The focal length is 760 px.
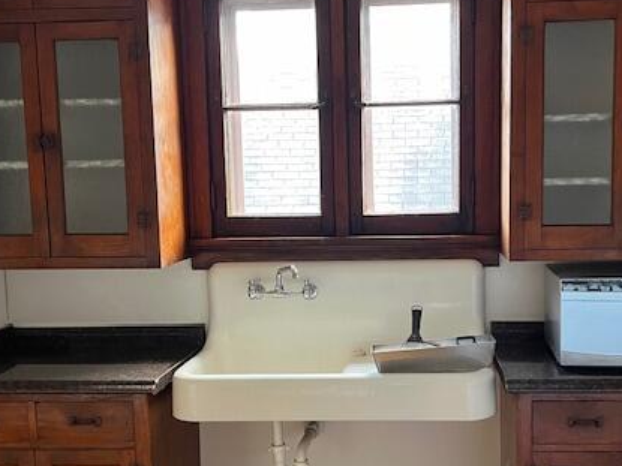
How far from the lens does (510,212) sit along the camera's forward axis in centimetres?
234

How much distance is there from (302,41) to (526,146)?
939 mm

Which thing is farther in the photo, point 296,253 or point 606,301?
point 296,253

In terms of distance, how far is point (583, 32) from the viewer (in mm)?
2276

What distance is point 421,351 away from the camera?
2.32 m

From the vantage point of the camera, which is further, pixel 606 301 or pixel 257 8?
pixel 257 8

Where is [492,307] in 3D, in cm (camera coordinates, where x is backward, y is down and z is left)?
(-272, 27, -66)

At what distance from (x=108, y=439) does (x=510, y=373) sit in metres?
1.25

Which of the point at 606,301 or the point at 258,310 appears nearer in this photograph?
the point at 606,301

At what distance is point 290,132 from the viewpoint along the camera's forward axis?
2815 mm

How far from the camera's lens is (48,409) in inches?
94.5

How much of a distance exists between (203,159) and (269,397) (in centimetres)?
97

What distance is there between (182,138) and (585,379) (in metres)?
1.61

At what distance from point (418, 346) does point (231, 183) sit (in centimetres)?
98

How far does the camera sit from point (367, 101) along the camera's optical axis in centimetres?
276

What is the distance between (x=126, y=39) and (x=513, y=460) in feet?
5.88

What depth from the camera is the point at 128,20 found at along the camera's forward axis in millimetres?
2471

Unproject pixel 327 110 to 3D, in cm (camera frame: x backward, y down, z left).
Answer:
(-277, -44, -6)

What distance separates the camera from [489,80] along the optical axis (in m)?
2.66

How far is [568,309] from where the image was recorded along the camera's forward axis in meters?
2.27

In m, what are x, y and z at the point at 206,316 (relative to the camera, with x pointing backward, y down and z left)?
(-2.88, 0.32, 0.39)
